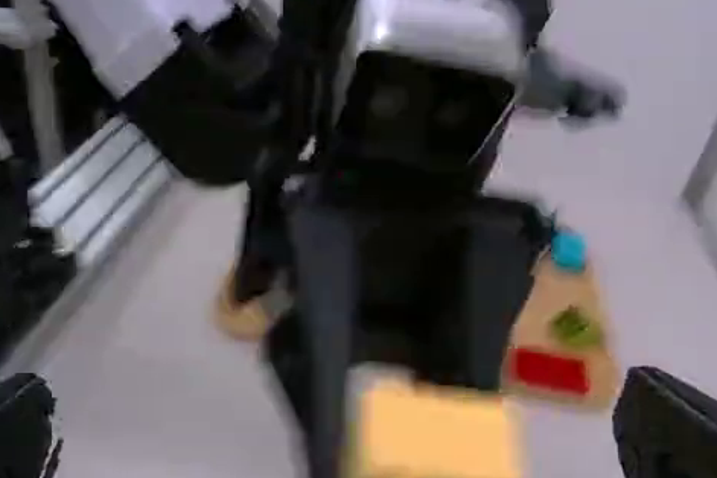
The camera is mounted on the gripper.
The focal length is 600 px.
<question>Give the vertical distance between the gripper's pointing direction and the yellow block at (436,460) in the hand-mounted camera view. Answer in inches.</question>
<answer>Down: 1.0 inches</answer>
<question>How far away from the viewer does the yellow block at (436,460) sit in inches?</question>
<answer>Around 4.5 inches</answer>
